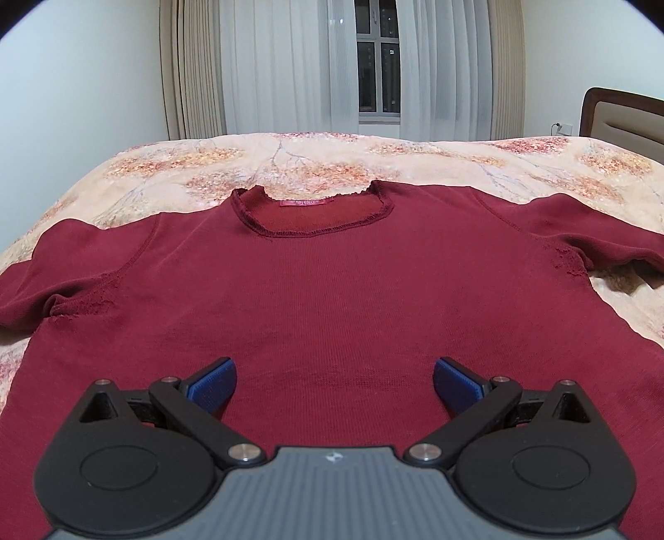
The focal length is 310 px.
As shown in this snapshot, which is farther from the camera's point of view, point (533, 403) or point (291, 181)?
point (291, 181)

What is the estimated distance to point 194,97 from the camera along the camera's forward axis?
2009 mm

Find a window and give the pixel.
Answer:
(378, 71)

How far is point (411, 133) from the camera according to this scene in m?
2.308

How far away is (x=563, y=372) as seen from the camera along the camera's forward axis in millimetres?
121

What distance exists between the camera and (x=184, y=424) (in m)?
0.068

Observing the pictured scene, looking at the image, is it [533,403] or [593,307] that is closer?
[533,403]

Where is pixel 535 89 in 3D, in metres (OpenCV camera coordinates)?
(1.724, -1.695, 1.809)

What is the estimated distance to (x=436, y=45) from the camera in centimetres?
187.2

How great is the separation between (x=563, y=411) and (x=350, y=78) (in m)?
2.631

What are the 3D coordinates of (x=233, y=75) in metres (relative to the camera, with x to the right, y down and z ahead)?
(-0.824, -1.727, 1.983)

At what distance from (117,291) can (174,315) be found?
6.3 cm

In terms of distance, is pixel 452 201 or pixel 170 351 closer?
pixel 170 351

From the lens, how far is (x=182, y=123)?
2110mm

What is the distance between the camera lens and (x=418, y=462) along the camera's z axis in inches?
2.23

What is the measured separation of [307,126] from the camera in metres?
2.270

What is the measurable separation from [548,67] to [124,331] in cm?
291.3

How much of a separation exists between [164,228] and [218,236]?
7.4cm
